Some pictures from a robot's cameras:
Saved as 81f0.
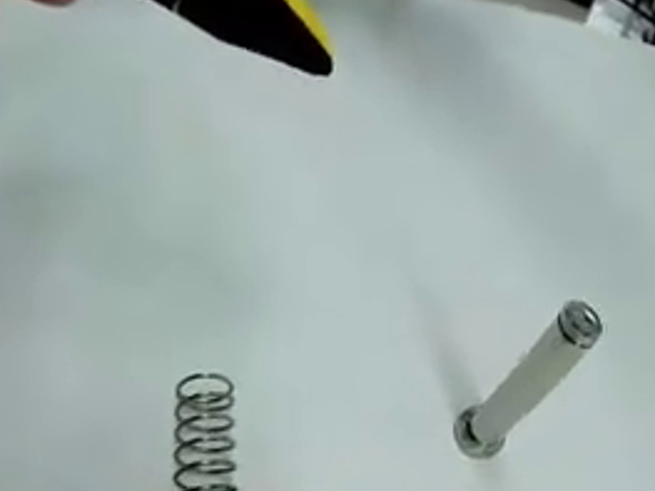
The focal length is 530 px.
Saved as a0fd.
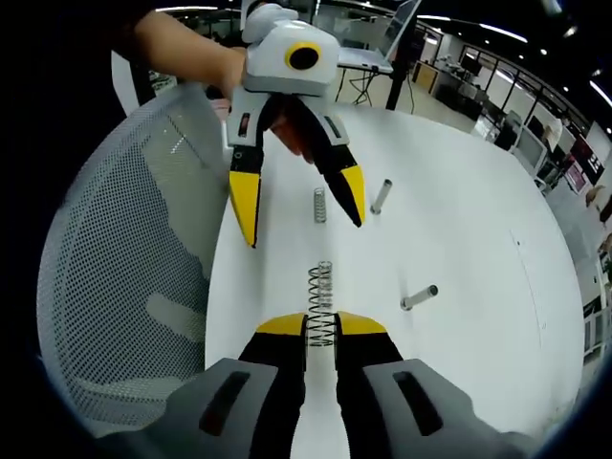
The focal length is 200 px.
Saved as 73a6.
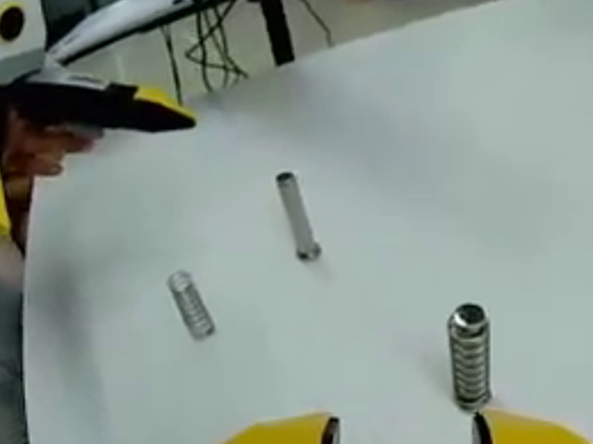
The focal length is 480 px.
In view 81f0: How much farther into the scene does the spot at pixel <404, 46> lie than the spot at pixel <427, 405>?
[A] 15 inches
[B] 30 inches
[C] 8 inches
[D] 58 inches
C
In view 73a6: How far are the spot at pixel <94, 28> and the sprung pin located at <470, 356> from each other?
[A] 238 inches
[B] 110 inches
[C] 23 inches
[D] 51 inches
C
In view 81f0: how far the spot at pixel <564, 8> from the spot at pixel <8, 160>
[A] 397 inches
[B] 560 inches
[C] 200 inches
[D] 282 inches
C
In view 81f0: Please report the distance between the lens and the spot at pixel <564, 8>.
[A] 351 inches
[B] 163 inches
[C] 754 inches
B
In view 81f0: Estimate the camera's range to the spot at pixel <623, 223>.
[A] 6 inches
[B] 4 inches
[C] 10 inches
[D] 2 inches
C
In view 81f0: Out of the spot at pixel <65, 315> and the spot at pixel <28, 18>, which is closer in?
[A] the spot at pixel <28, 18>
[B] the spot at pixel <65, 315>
B
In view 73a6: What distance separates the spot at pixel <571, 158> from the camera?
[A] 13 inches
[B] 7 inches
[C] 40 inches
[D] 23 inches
A
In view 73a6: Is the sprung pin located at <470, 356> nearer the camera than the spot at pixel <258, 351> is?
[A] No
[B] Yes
B
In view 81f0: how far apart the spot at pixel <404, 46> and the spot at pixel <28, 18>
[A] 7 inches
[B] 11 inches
B
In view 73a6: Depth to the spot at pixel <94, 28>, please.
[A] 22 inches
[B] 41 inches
A
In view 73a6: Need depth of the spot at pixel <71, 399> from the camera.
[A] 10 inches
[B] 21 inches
A
